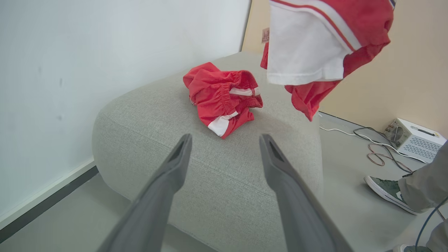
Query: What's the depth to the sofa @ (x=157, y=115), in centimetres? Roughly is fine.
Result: Approximately 37 cm.
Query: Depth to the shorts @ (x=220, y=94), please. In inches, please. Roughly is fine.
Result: Approximately 13 in.
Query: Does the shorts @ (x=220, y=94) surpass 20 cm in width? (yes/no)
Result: No.
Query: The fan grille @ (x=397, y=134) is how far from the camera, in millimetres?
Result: Approximately 1110 mm.
